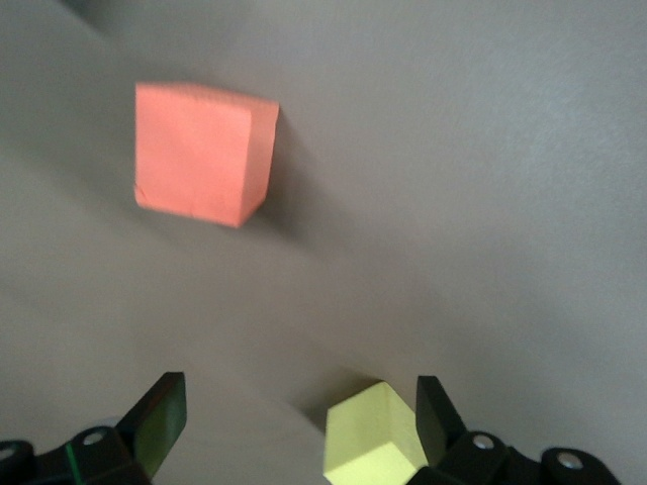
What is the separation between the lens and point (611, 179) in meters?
0.23

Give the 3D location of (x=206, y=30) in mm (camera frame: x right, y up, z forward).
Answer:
(-70, 126, 227)

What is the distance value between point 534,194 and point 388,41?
0.420ft

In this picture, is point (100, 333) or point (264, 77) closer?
point (264, 77)

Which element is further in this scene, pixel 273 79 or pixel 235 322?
pixel 235 322

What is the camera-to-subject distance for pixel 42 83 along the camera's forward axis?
0.25m

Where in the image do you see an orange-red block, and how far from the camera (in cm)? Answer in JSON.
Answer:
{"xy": [202, 153], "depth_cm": 19.7}

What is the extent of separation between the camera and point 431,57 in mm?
219

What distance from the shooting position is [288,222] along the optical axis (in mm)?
270

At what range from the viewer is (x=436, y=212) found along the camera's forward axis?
255 mm

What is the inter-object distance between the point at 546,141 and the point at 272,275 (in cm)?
19.8

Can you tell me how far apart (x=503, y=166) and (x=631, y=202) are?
82 millimetres

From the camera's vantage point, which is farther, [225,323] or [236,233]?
[225,323]

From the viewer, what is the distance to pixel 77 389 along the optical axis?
361 millimetres

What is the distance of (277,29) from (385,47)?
6.3 cm

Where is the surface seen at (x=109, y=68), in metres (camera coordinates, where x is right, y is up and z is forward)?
(-0.135, 0.111, 0.242)

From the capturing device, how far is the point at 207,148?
19.6 centimetres

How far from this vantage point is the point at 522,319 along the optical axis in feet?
0.92
